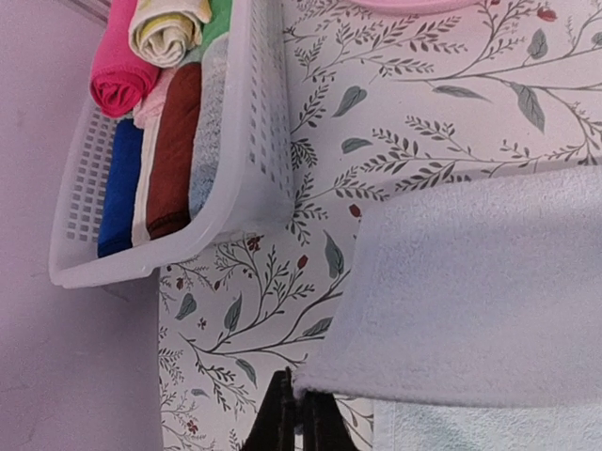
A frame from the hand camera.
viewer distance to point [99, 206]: 292 millimeters
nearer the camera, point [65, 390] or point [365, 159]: point [365, 159]
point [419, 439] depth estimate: 146 millimeters
